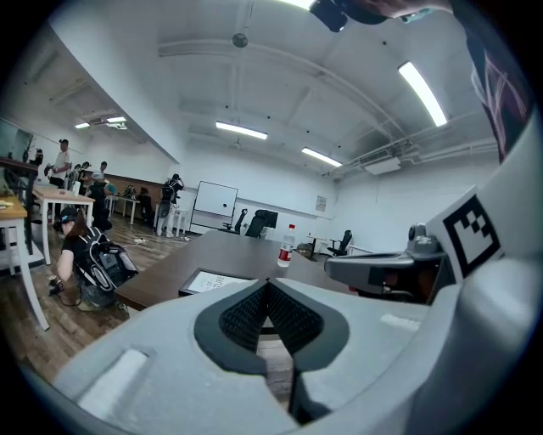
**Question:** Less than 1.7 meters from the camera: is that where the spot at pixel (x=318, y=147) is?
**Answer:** no

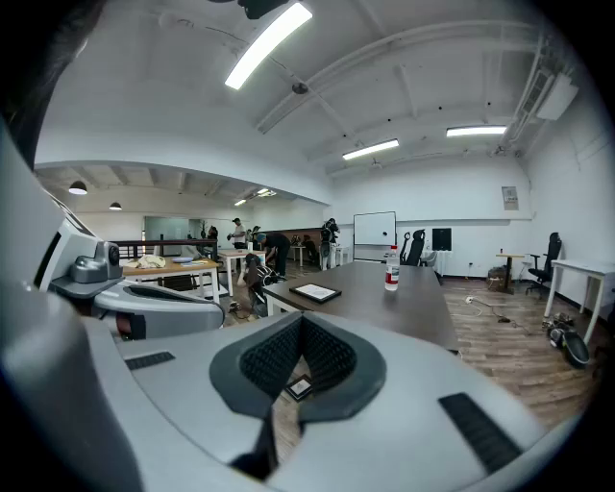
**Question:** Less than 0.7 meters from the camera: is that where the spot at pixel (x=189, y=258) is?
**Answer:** no

